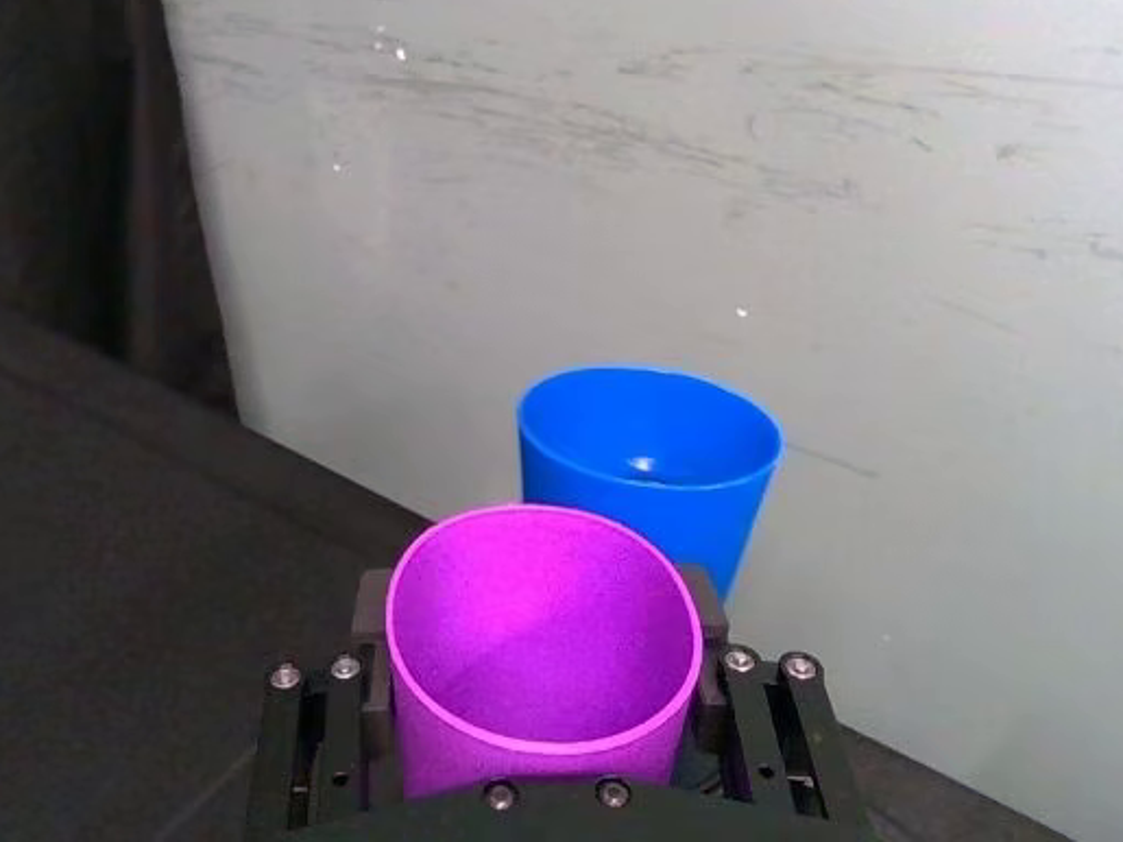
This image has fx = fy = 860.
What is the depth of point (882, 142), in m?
0.50
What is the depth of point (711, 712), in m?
0.14
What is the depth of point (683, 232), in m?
0.60
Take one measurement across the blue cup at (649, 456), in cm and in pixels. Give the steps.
True span ≈ 6.1 cm
Endpoints: (526, 396), (757, 509)
Apparent span = √((757 - 526)² + (509 - 396)²) = 257 px
